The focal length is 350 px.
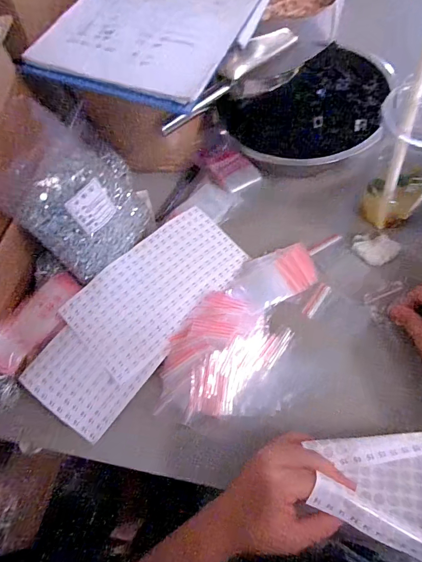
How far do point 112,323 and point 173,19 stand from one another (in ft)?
1.249

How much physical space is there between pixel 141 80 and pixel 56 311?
287 mm

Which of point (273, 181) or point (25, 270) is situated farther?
point (273, 181)

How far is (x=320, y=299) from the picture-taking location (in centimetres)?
42.7

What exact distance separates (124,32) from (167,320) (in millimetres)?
352

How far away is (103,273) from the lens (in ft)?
1.423

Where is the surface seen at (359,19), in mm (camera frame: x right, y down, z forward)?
(293, -514, 705)

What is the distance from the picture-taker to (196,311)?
41.5cm

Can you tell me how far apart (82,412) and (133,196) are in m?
0.272

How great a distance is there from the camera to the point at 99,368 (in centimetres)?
39.8

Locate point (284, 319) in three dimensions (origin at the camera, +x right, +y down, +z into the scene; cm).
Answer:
(8.9, 4.8, 41.8)

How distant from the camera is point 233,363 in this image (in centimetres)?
39.3

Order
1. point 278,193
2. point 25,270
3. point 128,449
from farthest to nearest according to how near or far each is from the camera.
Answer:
point 278,193 > point 25,270 > point 128,449

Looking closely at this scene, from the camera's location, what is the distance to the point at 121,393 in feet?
1.299

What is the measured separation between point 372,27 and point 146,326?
73.0 cm

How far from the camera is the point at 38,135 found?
1.331ft

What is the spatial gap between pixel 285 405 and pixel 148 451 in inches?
6.31

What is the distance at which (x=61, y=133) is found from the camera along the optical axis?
0.428m

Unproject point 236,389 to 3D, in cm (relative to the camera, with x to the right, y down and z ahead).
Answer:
(2.9, 12.3, 38.7)

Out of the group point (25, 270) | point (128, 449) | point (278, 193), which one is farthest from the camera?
point (278, 193)

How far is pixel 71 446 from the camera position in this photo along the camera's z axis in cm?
48.5

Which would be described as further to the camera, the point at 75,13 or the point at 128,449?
the point at 75,13
